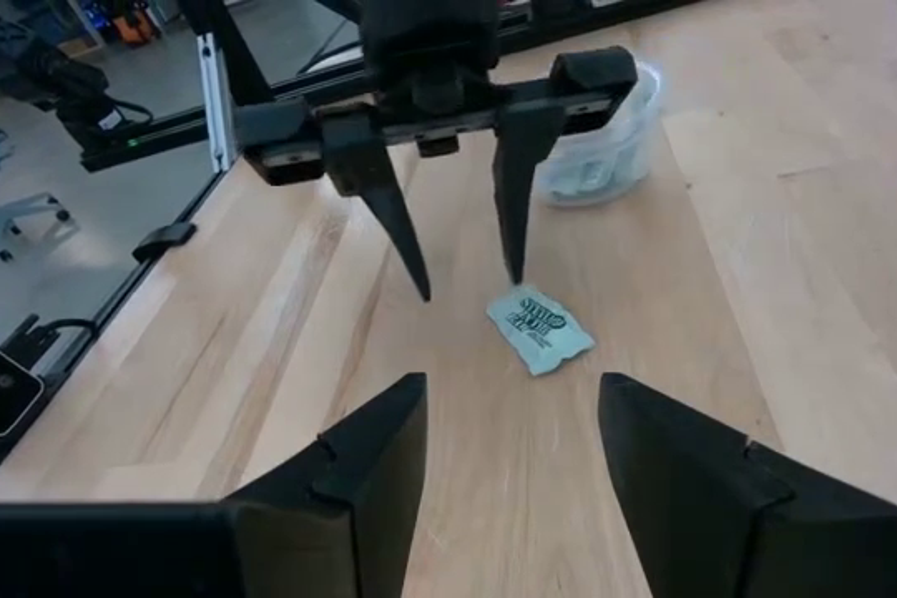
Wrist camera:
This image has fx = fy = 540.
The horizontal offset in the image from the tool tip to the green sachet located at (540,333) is 3 centimeters to the right.
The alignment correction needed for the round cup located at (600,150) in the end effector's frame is 7 centimeters to the right and 3 centimeters up.
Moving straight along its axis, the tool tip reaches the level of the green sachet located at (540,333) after 15 centimeters.
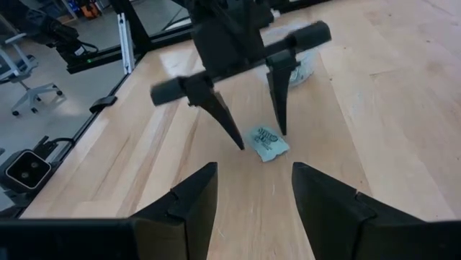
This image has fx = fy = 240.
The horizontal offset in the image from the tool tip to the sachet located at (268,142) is 3 centimeters to the right.
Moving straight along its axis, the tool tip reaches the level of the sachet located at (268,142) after 15 centimeters.
